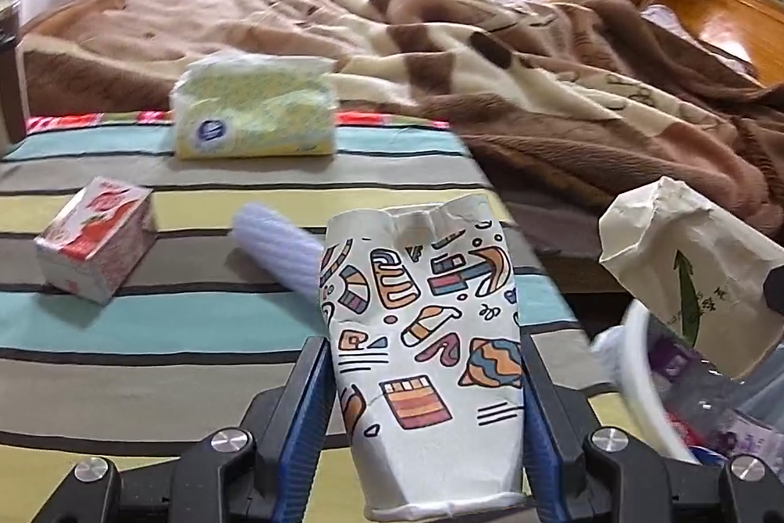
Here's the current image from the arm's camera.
**Question:** Is it the pink-patterned carton or the patterned paper bag at pixel (x=416, y=288) that's closer to the camera?
**Answer:** The patterned paper bag

**Question:** the patterned paper bag at pixel (x=416, y=288), width
Give it in cm. No need to be exact.
**Answer:** 4 centimeters

